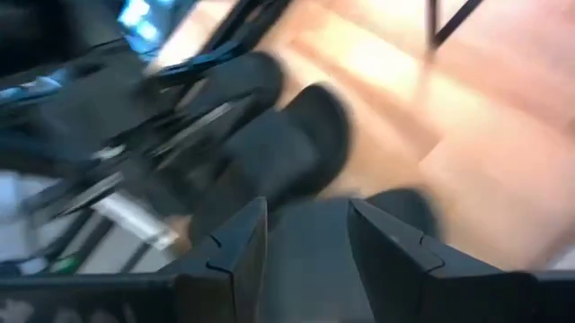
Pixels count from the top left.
Which is closer to where the photo was taken from, pixel 263,124 or pixel 21,18?

pixel 21,18

I wonder if pixel 369,13 is further away from the camera than pixel 160,170. (yes/no)

yes

What's the depth to pixel 244,32? Report lengths in cm.

42.6 centimetres

Not the pixel distance, the real one: how far is pixel 21,18 from pixel 160,170? Report lengths in cm.

12.1 centimetres

How far does the camera sit from pixel 250,70? Report lengths in cm.

37.8 centimetres

